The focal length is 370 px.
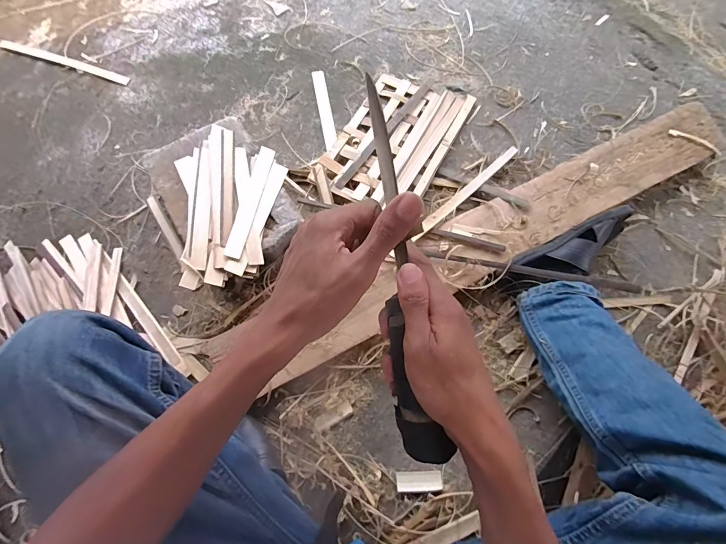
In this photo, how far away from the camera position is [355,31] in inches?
36.52

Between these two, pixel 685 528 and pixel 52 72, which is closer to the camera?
pixel 685 528

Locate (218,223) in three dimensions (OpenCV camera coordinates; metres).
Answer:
(-0.243, -0.082, 0.625)

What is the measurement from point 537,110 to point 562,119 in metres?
0.06

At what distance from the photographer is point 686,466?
37.0cm

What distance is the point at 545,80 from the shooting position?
87.8 cm

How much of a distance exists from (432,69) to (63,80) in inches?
33.90

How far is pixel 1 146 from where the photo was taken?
2.663ft

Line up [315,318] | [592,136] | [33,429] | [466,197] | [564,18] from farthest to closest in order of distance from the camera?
[564,18]
[592,136]
[466,197]
[33,429]
[315,318]

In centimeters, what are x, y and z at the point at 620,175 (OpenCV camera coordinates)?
(50.1, -18.7, 72.3)

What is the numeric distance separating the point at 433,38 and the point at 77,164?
0.87 m

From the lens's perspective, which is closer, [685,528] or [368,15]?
[685,528]

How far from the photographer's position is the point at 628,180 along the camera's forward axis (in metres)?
0.72

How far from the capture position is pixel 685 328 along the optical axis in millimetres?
680

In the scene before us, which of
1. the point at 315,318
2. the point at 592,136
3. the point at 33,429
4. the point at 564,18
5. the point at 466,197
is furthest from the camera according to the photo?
the point at 564,18

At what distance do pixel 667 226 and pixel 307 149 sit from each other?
77.1 centimetres

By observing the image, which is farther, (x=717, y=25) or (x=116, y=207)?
(x=717, y=25)

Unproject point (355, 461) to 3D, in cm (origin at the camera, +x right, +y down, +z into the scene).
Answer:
(-1.2, 31.7, 62.0)

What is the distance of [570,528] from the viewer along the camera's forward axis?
0.38 metres

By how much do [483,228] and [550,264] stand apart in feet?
0.43

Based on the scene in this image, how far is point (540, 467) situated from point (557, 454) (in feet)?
0.13

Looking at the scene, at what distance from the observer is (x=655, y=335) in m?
0.69

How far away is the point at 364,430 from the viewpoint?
0.64m
